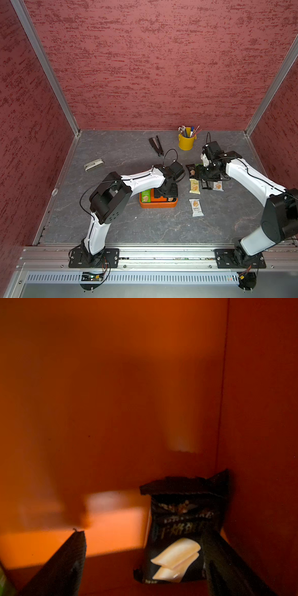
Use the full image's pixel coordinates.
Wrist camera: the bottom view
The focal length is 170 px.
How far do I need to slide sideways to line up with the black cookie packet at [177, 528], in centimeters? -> 1.7 right
